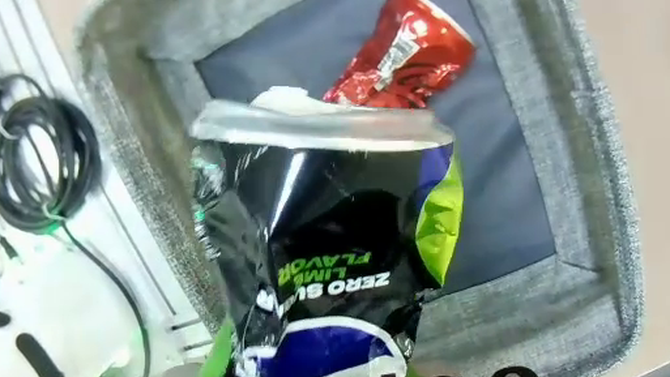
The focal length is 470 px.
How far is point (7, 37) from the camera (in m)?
0.45
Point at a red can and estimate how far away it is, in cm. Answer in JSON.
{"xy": [414, 54], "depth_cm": 20.5}
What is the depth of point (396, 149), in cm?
8.6
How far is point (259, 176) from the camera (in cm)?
8.7
